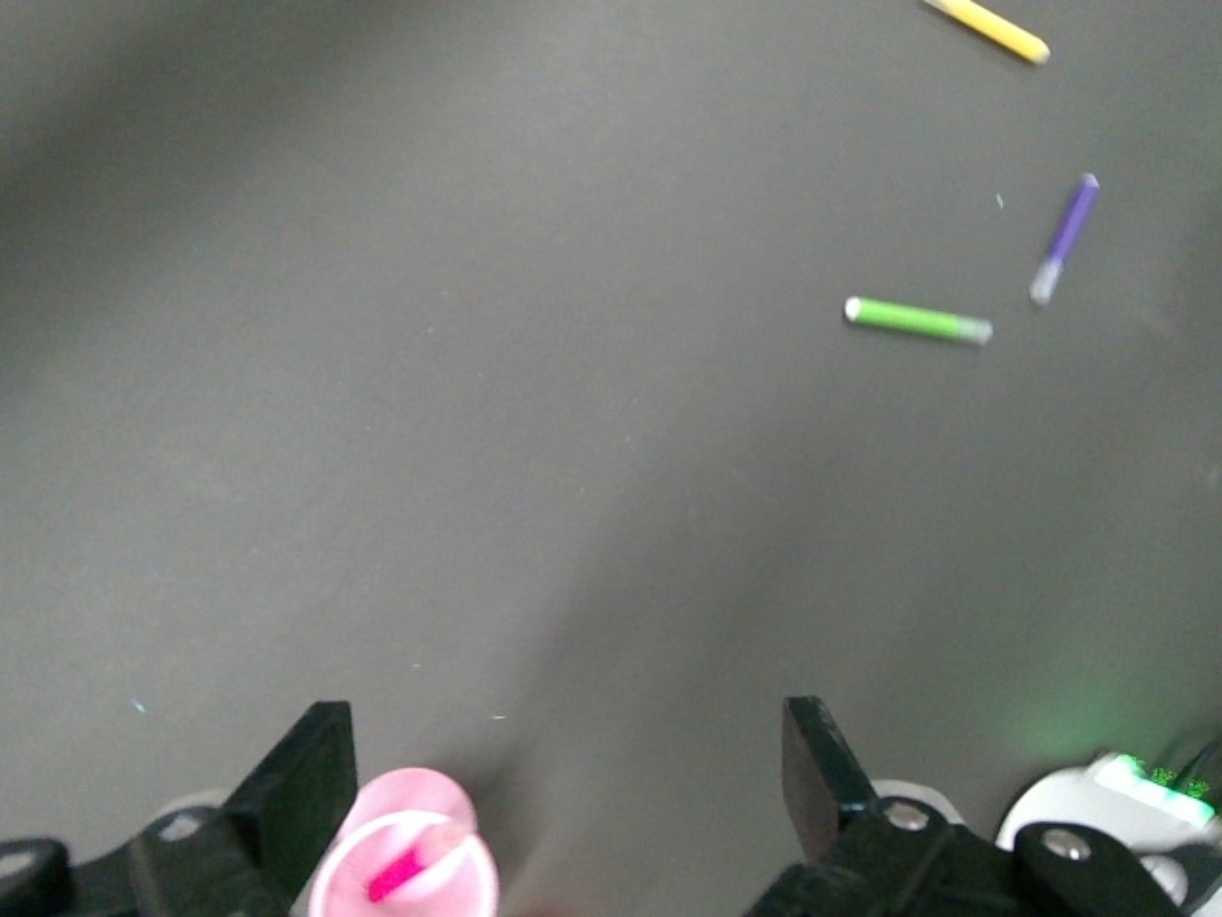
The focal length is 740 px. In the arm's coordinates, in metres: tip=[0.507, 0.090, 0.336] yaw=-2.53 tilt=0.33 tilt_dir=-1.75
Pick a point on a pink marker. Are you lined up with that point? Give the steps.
Pink marker: at (398, 877)
Where the gripper would land: (483, 631)
Error right in the image ≈ -0.050 m
Error up in the image ≈ -0.130 m
Image right, in the arm's axes = (cos(yaw), sin(yaw)) = (cos(-2.53), sin(-2.53)) = (-0.819, -0.574)
Image up, in the arm's axes = (-sin(yaw), cos(yaw)) = (0.574, -0.819)
Move = error right * image right + error up * image up = -0.050 * (-0.819, -0.574) + (-0.130) * (0.574, -0.819) = (-0.034, 0.135) m
Target = tip + move = (0.507, 0.090) + (-0.034, 0.135) = (0.473, 0.225) m
Length of the move = sqrt((-0.034)^2 + 0.135^2) = 0.139 m
Lined up (within 0.02 m)? 0.139 >= 0.02, so no
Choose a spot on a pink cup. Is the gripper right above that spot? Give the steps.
Pink cup: at (411, 812)
Where the gripper would land: (483, 631)
Error right in the image ≈ -0.043 m
Error up in the image ≈ -0.085 m
Image right, in the arm's axes = (cos(yaw), sin(yaw)) = (cos(-2.53), sin(-2.53)) = (-0.819, -0.574)
Image up, in the arm's axes = (-sin(yaw), cos(yaw)) = (0.574, -0.819)
Move = error right * image right + error up * image up = -0.043 * (-0.819, -0.574) + (-0.085) * (0.574, -0.819) = (-0.014, 0.094) m
Target = tip + move = (0.507, 0.090) + (-0.014, 0.094) = (0.493, 0.184) m
Length of the move = sqrt((-0.014)^2 + 0.094^2) = 0.095 m
Lined up (within 0.02 m)? 0.095 >= 0.02, so no
